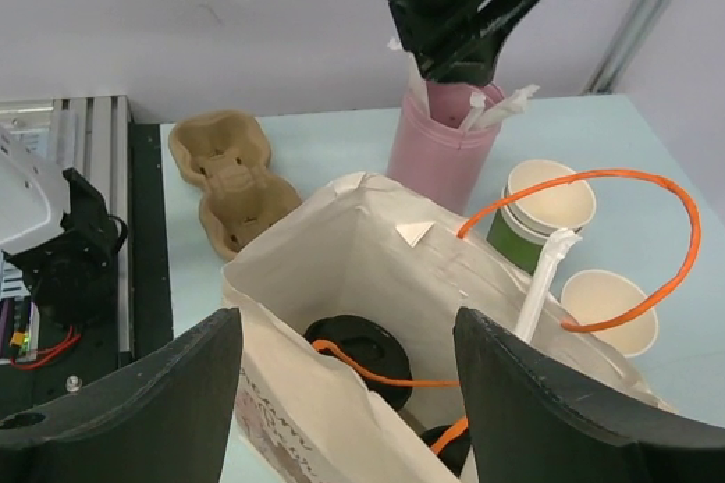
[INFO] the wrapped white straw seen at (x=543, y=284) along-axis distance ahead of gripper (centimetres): 8.7
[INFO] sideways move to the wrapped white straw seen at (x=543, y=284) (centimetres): right 10.2
